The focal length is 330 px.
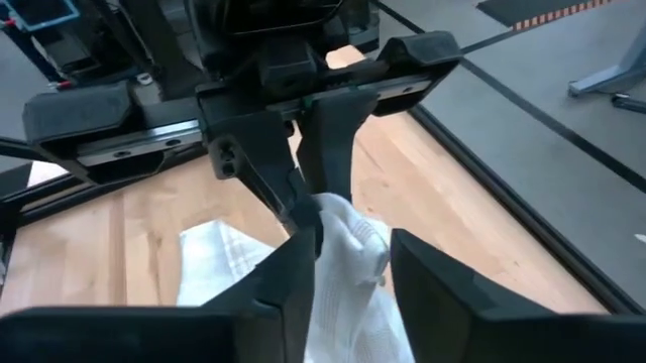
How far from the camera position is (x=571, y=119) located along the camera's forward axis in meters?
1.738

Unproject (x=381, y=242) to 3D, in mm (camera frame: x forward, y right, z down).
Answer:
(121, 21, 22)

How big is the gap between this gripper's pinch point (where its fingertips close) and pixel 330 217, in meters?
0.023

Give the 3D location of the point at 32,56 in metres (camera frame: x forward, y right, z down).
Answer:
(2.227, -2.011, -0.878)

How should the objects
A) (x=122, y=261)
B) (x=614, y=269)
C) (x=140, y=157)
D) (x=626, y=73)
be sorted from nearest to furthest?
(x=140, y=157)
(x=122, y=261)
(x=614, y=269)
(x=626, y=73)

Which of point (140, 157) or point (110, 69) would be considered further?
point (110, 69)

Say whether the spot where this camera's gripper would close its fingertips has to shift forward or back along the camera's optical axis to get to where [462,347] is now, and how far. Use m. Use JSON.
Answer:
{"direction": "back", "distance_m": 0.048}

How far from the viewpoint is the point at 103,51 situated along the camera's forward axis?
7.673ft

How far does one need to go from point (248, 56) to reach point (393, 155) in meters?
0.452

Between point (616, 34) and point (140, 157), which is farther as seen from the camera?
point (616, 34)

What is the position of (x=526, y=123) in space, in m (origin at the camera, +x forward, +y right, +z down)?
(1.765, 1.102, -0.331)

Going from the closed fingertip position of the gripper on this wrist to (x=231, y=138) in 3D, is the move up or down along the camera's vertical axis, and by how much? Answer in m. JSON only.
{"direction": "up", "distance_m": 0.036}

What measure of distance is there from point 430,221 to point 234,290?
44.0 cm

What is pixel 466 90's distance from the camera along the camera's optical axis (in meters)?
2.012

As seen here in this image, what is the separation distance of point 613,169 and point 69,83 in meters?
3.453

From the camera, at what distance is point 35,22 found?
206.6cm

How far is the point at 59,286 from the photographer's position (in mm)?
485

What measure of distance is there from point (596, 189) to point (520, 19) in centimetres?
164.3

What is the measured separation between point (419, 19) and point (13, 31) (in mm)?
2883

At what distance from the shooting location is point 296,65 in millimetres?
129

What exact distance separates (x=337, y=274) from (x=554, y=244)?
0.406m

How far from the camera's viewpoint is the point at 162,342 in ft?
0.115

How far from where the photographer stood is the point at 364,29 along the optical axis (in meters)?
2.383

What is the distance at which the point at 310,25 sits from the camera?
0.132 meters

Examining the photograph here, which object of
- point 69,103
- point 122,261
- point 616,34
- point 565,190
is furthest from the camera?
point 616,34

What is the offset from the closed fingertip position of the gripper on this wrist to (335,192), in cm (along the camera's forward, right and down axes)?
(3.2, -0.6, -1.5)

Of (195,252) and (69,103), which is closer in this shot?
(69,103)
